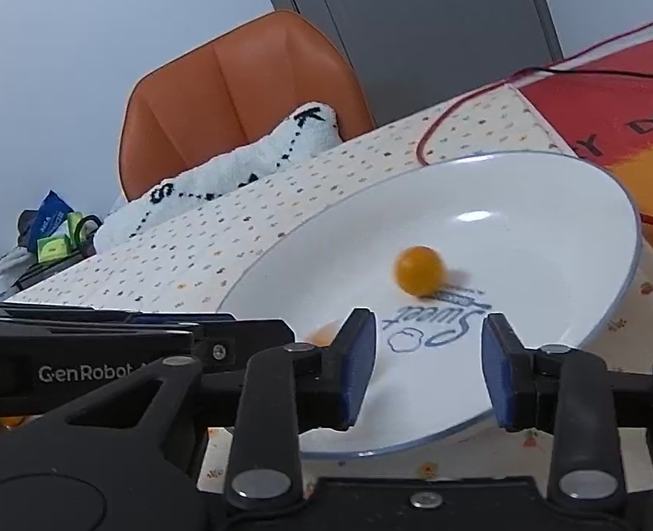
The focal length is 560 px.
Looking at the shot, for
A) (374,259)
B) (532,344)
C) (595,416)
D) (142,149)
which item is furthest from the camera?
(142,149)

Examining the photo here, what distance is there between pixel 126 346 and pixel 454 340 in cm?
15.0

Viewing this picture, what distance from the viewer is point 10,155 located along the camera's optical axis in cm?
202.8

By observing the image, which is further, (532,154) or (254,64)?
(254,64)

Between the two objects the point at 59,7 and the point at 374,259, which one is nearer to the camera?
the point at 374,259

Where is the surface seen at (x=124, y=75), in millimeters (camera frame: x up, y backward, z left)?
(659, -1869, 764)

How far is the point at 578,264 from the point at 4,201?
2450 millimetres

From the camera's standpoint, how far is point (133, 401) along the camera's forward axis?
8.6cm

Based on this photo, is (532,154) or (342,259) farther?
(342,259)

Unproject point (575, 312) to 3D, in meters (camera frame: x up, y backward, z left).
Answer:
(-0.020, -0.200, -0.095)

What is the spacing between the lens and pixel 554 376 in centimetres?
9.3

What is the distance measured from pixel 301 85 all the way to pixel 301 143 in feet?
0.42

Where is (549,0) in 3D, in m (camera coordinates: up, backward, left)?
(0.884, -1.605, -0.730)

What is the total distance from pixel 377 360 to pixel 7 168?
7.580 feet

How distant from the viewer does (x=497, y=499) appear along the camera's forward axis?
5.7cm

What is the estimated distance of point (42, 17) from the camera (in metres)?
1.76

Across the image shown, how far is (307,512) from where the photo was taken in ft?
0.19

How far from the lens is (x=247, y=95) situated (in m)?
1.00

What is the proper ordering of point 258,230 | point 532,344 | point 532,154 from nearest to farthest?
1. point 532,344
2. point 532,154
3. point 258,230

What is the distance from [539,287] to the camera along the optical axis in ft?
0.77

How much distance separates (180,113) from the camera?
99.8cm

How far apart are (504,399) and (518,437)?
0.10 meters

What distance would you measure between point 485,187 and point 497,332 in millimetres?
196
